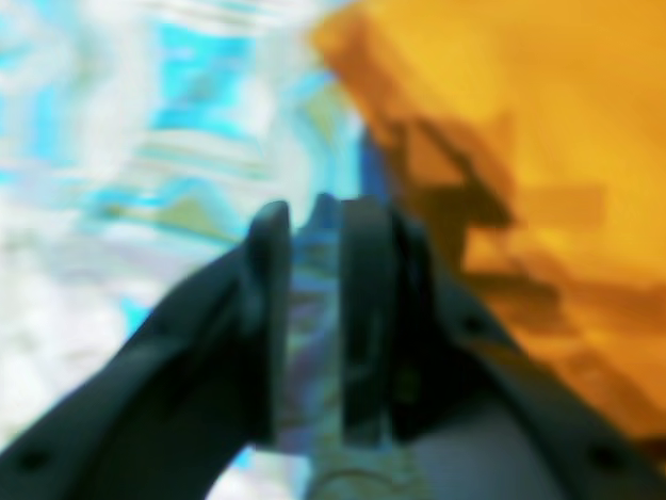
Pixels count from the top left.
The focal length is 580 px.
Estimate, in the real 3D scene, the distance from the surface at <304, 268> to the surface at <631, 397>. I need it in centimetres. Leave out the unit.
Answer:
9
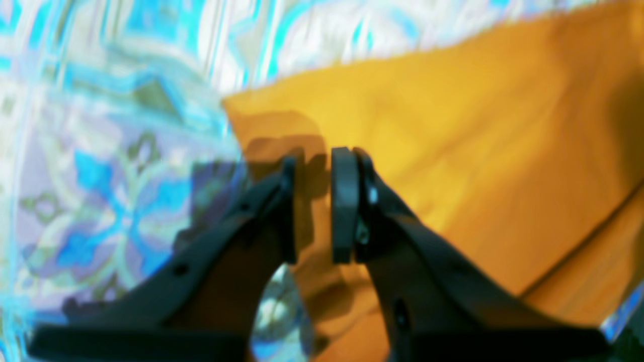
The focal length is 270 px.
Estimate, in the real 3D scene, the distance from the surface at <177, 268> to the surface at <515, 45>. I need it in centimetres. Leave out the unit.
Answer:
23
